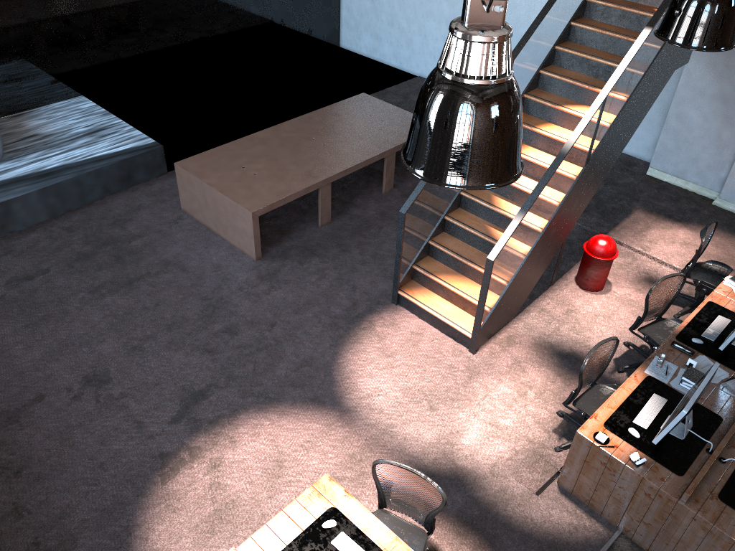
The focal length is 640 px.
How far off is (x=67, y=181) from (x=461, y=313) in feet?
18.2

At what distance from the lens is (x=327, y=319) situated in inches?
286

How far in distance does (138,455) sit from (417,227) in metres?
3.66

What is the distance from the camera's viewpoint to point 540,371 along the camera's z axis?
6.74 m

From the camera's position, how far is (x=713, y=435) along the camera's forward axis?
17.3 ft

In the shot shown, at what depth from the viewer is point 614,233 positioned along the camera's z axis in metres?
8.89

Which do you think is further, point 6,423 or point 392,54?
point 392,54

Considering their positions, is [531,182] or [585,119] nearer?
[585,119]

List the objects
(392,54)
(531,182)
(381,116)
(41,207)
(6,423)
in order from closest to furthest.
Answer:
(6,423), (531,182), (41,207), (381,116), (392,54)

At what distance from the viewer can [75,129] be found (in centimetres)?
969

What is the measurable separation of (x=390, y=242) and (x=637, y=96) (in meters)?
3.42

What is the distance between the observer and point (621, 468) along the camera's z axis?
504 centimetres

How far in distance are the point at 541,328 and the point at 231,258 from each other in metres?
3.89

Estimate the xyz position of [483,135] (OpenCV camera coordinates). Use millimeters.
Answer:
(375, -453, 2057)

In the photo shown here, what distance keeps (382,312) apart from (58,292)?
12.5 ft

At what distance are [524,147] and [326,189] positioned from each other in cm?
260

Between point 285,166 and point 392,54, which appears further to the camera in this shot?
point 392,54

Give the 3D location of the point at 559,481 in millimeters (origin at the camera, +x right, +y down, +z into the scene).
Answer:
(1707, 1834, 5658)

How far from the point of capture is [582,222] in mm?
9083

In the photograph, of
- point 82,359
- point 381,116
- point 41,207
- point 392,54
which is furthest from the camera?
point 392,54

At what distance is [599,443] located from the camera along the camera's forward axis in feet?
16.9

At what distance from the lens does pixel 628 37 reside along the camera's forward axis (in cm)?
713

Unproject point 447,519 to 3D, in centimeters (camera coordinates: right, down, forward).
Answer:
(68, 206, 537)
